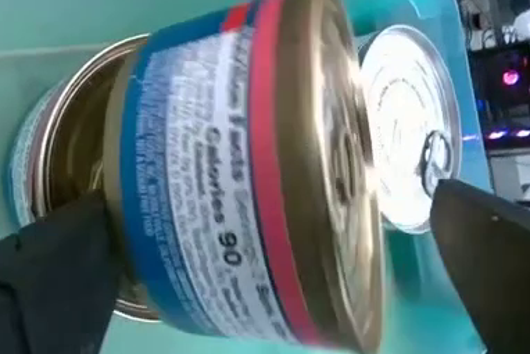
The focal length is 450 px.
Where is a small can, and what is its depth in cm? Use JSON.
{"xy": [237, 139], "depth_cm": 8.2}
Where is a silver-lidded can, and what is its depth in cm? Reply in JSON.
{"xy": [56, 164], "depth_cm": 11.2}
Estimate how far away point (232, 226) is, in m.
0.08
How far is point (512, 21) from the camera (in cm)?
207.2
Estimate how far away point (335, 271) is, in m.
0.08
